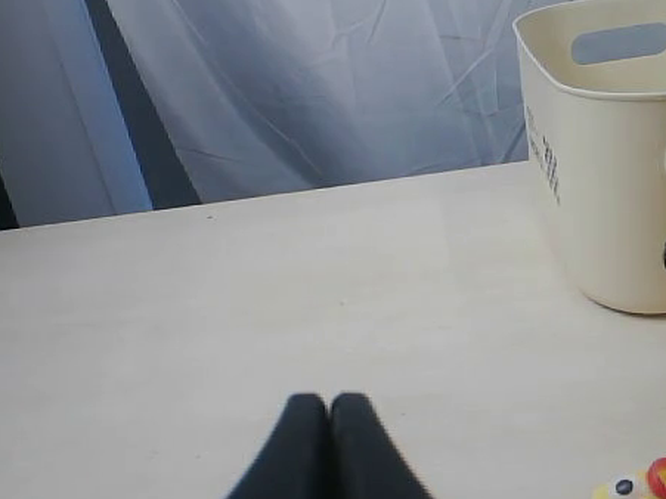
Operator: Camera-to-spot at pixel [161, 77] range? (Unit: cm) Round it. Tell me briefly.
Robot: 94 cm or so.
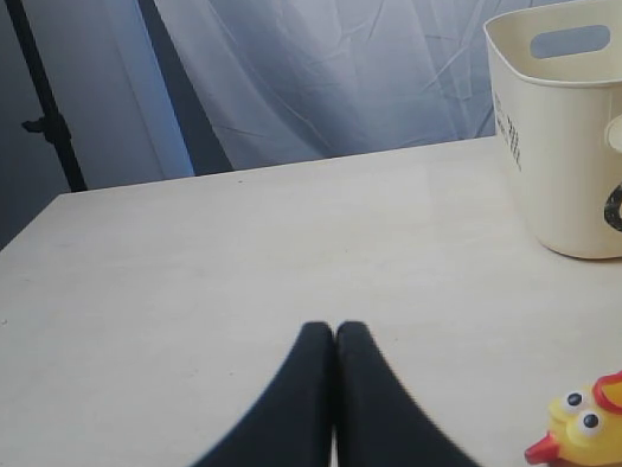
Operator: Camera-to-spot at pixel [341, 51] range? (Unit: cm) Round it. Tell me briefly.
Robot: 82 cm or so.
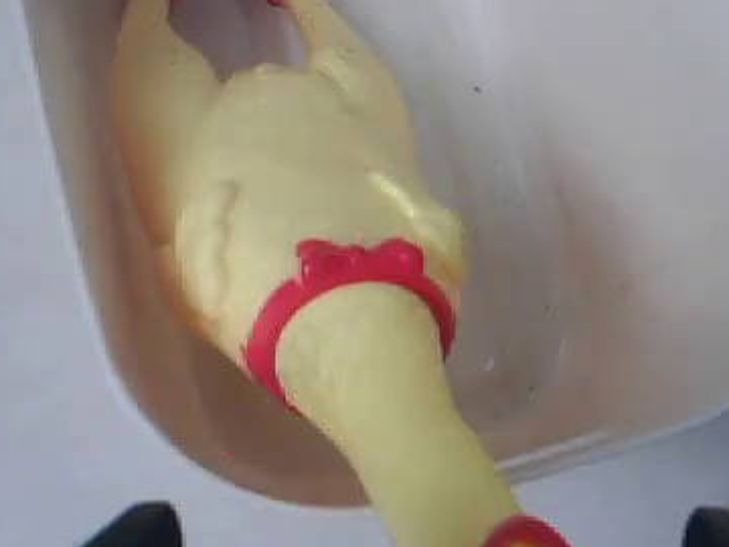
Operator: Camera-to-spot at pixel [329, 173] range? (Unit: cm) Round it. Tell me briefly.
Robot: 27 cm or so.
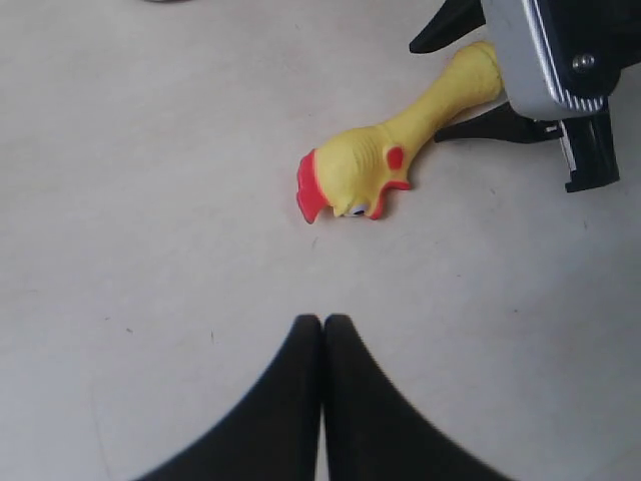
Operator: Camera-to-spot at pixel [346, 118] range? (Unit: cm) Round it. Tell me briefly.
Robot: 35 cm or so.
